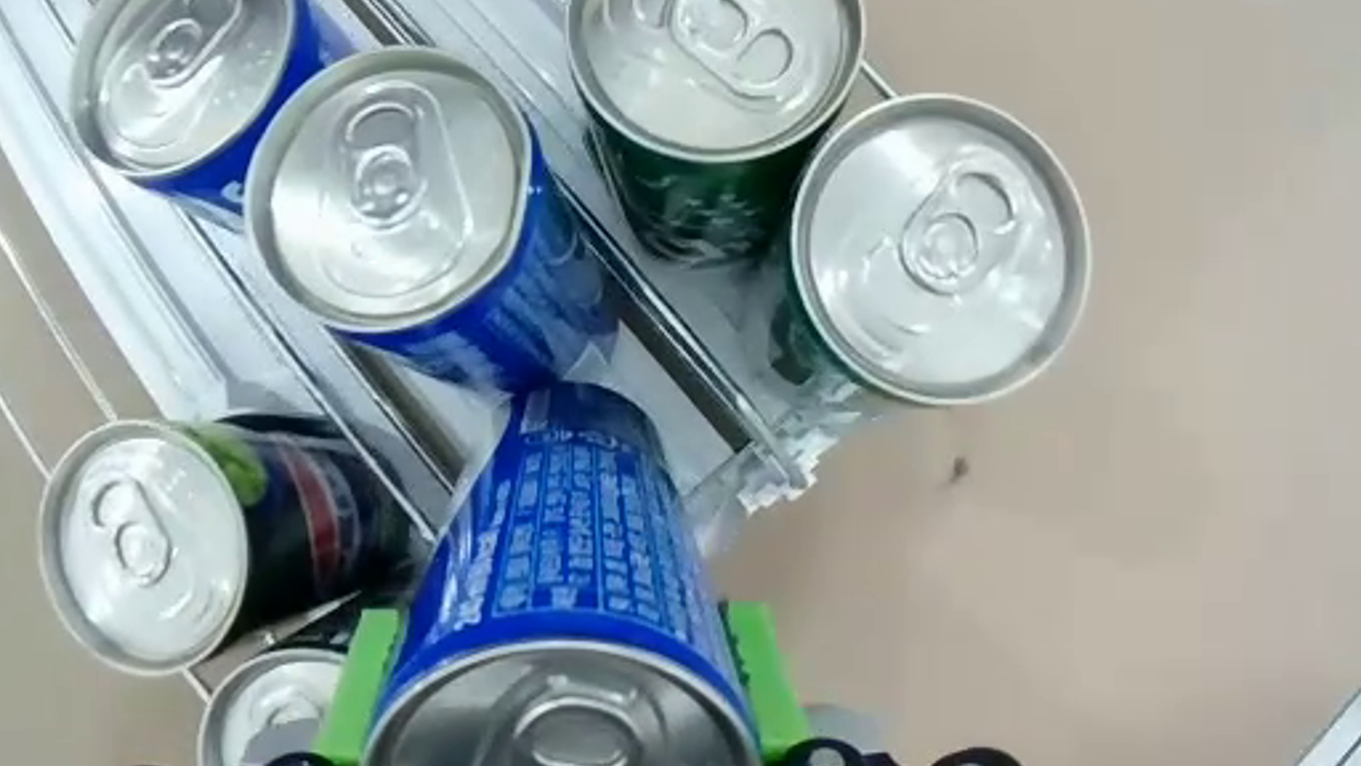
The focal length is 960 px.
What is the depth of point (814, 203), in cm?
15.2
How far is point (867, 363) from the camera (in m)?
0.149
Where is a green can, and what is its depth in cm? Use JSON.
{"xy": [713, 27], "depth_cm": 15.7}
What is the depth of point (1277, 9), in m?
0.277
